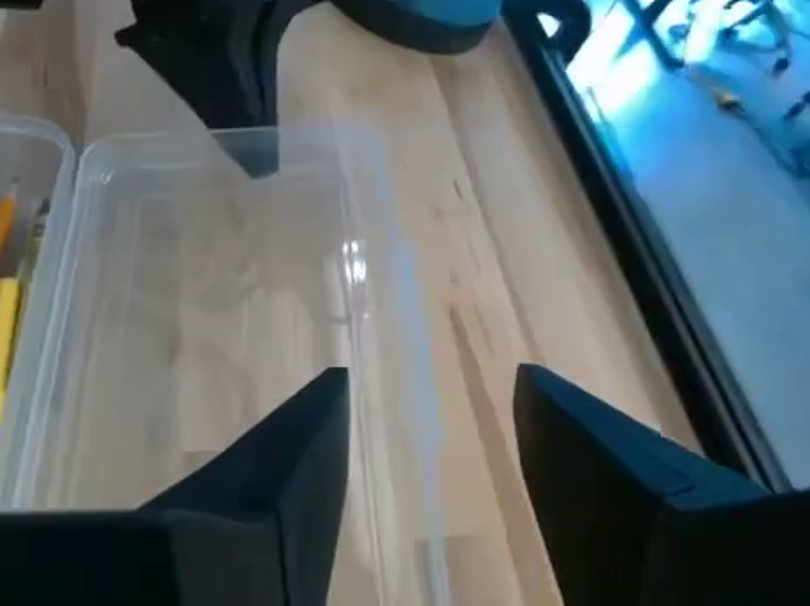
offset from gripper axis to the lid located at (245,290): left 71 mm, down 36 mm
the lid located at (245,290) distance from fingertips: 169 mm
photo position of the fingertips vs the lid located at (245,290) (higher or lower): lower
